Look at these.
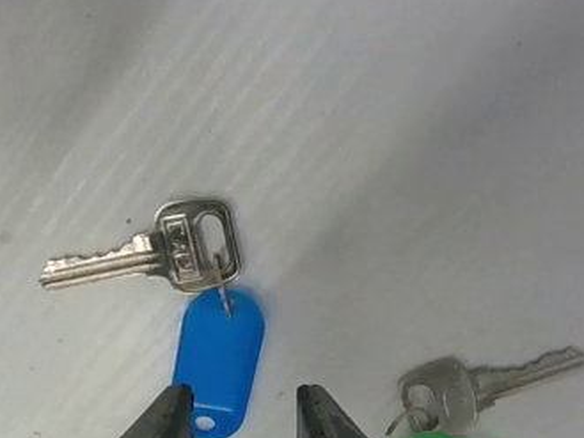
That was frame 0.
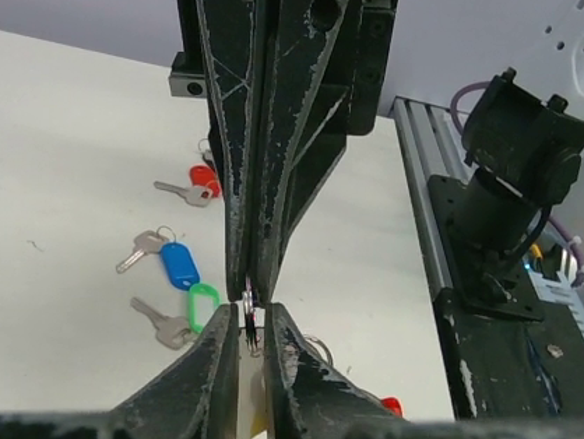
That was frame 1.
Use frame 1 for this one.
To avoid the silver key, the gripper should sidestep right.
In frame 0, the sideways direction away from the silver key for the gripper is right.
